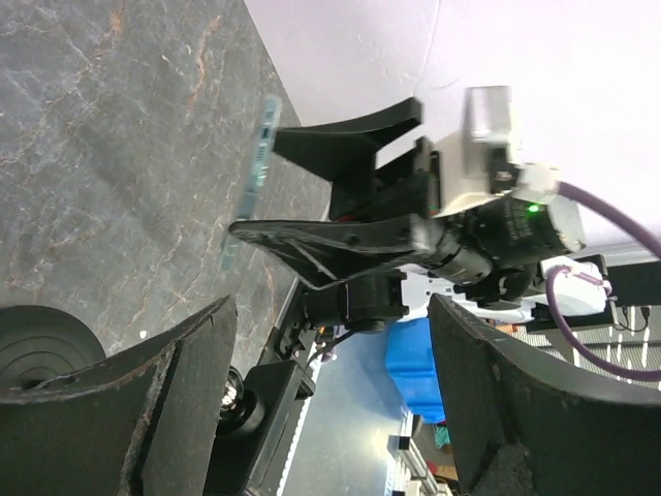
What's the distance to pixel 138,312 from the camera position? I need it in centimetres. Pixel 138,312 sits about 35.3 cm away.
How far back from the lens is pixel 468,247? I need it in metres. Roughly 0.308 m from the viewpoint.
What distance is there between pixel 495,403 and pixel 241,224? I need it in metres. That's roughly 0.202 m.
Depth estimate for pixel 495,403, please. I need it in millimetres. 85 mm.
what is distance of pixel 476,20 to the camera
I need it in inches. It's 22.9 in away.
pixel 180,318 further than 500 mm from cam Nope.
